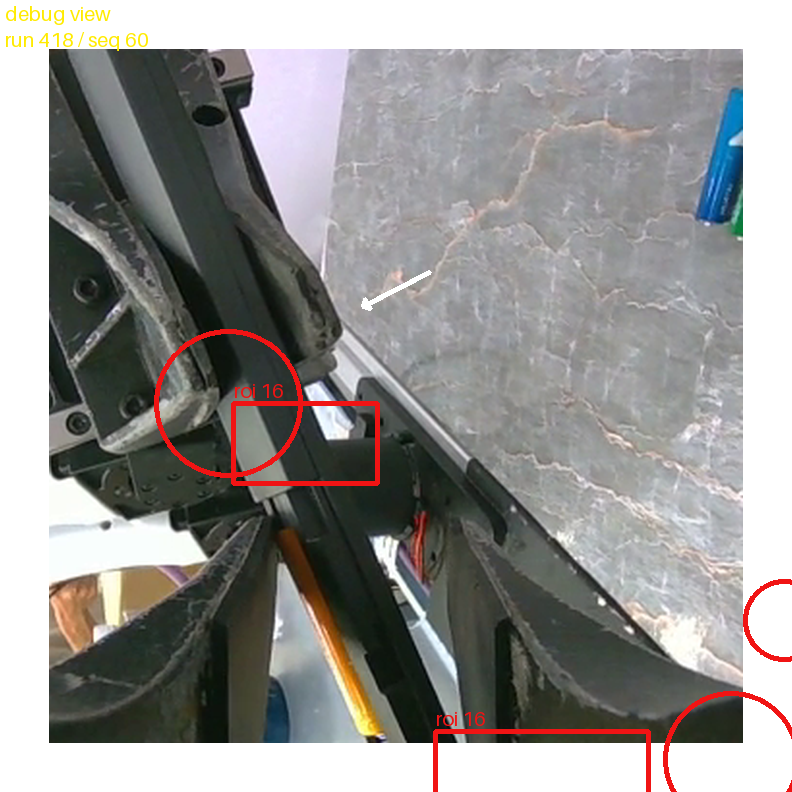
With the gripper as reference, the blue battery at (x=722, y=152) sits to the right.
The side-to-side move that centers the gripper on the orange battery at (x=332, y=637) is five millimetres left.
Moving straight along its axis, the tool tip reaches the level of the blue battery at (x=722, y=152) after one hundred fifty-five millimetres.
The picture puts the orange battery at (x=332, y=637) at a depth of one hundred thirty-seven millimetres.
